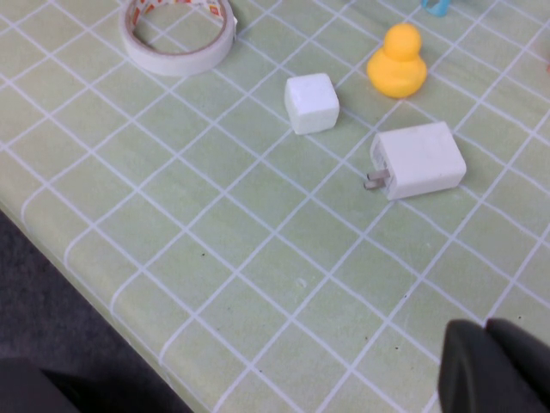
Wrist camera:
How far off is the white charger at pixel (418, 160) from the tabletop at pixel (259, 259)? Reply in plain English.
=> The distance from the tabletop at pixel (259, 259) to the white charger at pixel (418, 160) is 133 mm.
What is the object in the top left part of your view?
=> It is a roll of tape.
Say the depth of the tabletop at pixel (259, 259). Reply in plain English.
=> The photo places the tabletop at pixel (259, 259) at a depth of 361 mm.
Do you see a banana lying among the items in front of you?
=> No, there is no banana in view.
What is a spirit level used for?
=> A spirit level is used to check whether a surface is perfectly horizontal or vertical.
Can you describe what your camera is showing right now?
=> A pale green surface with a white grid holds a roll of tape, a small white cube, a yellow duck-like toy and a white plug-like block, with dark gripper parts at the lower edges.
